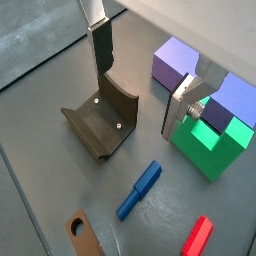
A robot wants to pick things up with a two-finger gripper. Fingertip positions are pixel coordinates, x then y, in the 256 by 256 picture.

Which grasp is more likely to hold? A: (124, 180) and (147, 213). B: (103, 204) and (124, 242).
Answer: A

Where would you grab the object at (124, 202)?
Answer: [[130, 180], [148, 203]]

